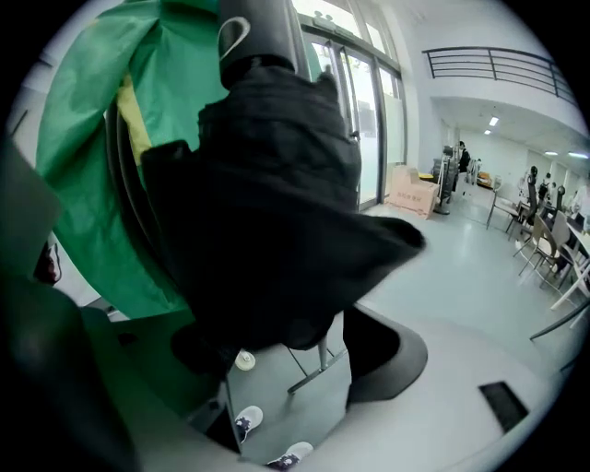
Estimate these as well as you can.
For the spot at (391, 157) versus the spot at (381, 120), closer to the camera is the spot at (381, 120).
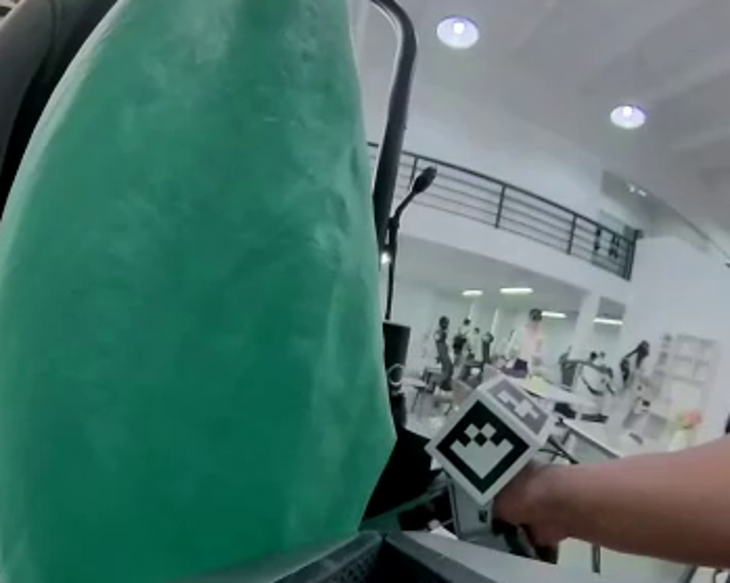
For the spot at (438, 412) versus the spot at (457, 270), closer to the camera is the spot at (438, 412).
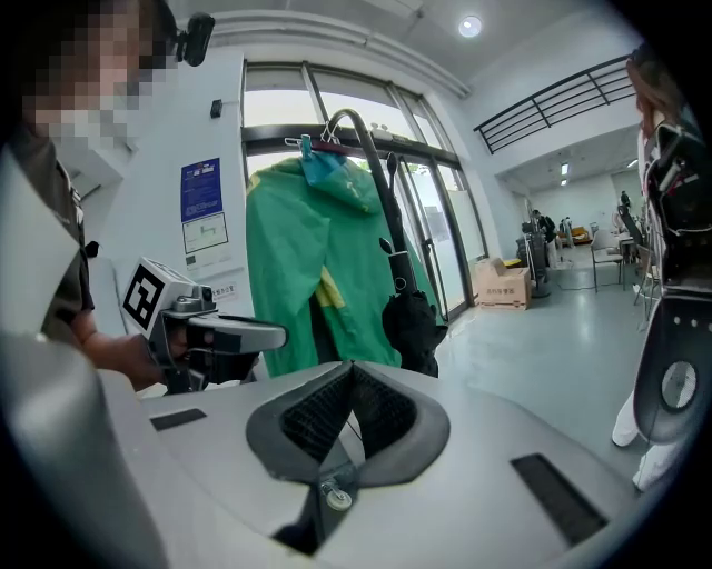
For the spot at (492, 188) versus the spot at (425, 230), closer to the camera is the spot at (425, 230).
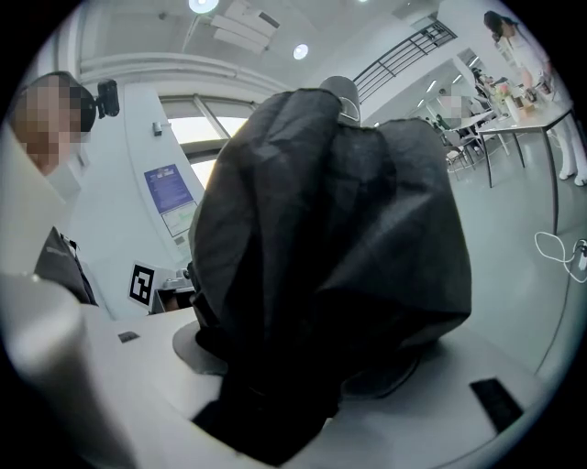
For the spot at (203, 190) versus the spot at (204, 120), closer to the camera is the spot at (203, 190).
